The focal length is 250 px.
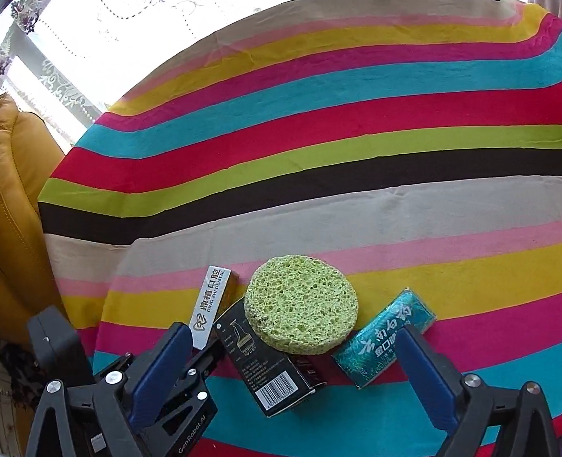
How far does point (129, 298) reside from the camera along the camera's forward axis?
0.285 m

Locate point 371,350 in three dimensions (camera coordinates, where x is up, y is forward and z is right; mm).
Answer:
(-75, 136, 56)

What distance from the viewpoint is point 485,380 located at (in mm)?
109

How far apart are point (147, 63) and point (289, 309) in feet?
1.741

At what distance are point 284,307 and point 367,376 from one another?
0.228 feet

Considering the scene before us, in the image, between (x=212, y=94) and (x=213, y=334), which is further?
(x=212, y=94)

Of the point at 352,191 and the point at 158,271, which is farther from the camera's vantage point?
the point at 158,271

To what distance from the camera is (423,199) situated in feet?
0.665

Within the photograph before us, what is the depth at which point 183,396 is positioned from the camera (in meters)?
0.133

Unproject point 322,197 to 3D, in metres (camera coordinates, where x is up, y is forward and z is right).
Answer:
(0.031, 0.246, 0.041)

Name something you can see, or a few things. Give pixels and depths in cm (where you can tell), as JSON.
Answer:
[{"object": "black box", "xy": [267, 363], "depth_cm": 14.5}, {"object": "yellow leather seat", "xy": [1, 214]}, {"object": "sponge", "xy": [300, 302], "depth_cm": 15.8}, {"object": "teal box", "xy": [382, 337], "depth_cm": 13.7}]

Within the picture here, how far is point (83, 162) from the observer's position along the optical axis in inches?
11.98

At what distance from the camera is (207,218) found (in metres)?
0.298

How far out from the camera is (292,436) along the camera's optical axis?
0.468ft

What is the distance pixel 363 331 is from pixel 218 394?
14.0 centimetres

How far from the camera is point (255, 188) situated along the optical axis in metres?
0.291

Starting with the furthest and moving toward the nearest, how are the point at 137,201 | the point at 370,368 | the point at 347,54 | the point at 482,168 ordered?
the point at 137,201
the point at 347,54
the point at 482,168
the point at 370,368

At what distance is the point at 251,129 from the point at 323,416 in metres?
0.351
